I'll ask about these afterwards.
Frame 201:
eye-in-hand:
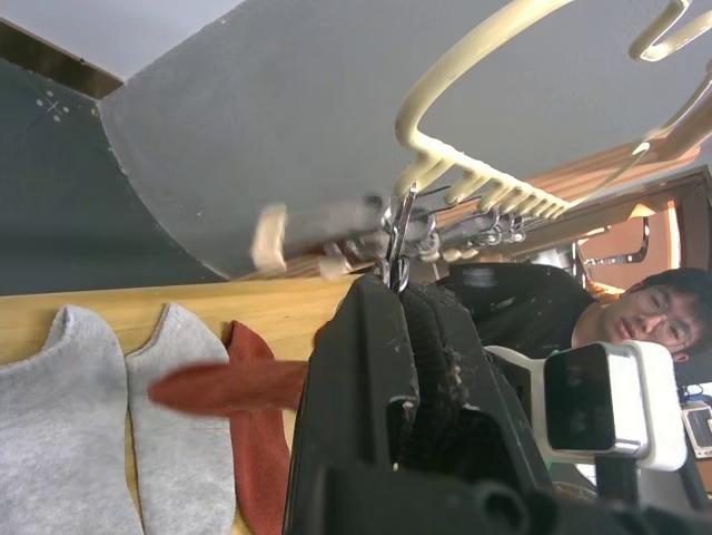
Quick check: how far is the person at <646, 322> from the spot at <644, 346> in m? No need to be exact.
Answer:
Approx. 0.83 metres.
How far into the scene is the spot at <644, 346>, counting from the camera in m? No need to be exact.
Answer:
Approx. 0.16 metres.
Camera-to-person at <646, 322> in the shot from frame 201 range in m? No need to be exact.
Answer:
Approx. 0.85 metres.
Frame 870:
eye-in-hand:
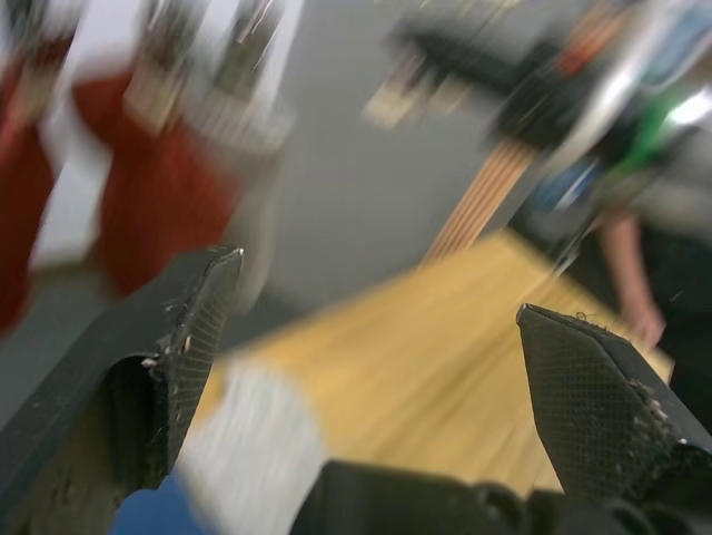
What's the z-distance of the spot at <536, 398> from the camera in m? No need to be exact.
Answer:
Approx. 0.09 metres.
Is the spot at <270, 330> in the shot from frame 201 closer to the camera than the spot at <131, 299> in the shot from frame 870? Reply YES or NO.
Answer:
NO.
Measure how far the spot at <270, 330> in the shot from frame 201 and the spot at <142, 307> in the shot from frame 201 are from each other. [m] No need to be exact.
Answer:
Approx. 0.14 metres.
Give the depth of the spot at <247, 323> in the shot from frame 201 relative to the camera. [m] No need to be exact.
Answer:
Approx. 0.45 metres.
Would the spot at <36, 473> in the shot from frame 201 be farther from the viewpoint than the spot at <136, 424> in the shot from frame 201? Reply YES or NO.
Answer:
NO.
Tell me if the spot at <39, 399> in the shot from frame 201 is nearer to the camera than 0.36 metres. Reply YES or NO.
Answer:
YES.
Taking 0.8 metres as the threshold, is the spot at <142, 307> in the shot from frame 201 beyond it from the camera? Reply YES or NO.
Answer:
NO.
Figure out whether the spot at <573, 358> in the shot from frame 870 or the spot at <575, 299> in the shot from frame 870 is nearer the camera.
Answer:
The spot at <573, 358> in the shot from frame 870.
